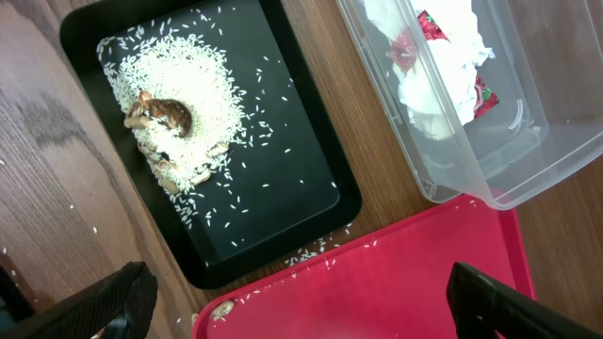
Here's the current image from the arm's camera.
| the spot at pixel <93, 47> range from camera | 11.1 inches |
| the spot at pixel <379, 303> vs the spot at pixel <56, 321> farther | the spot at pixel <379, 303> |
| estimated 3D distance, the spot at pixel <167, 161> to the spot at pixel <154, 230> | 2.9 inches |
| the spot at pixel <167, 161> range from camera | 12.1 inches |
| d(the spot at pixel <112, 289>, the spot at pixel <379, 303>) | 13.8 inches |
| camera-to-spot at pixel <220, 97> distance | 12.3 inches |
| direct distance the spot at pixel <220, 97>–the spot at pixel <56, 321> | 10.9 inches |
